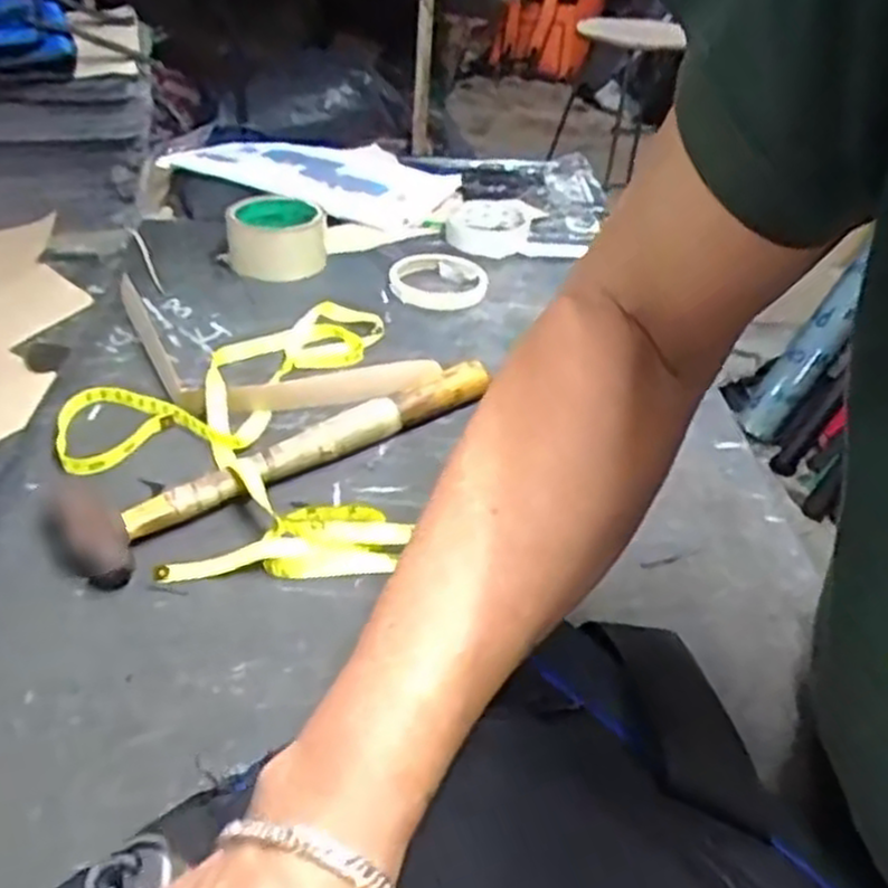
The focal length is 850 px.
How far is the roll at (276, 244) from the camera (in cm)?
77.8
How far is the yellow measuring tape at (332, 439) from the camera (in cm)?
58.3
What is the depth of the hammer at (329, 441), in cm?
56.5
